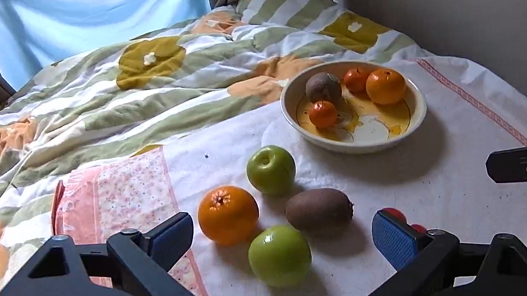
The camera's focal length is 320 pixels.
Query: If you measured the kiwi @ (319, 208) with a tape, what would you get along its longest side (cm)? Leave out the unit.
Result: 6.6
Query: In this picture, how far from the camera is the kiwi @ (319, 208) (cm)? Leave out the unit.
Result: 29.7
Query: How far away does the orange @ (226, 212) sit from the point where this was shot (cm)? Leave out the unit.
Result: 29.1
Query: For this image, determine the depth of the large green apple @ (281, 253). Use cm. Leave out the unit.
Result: 25.5
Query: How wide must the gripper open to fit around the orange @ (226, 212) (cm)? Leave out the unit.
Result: 6.0
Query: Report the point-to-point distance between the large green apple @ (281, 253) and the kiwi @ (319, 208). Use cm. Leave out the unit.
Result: 6.2
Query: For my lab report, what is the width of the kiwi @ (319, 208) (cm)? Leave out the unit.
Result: 3.9
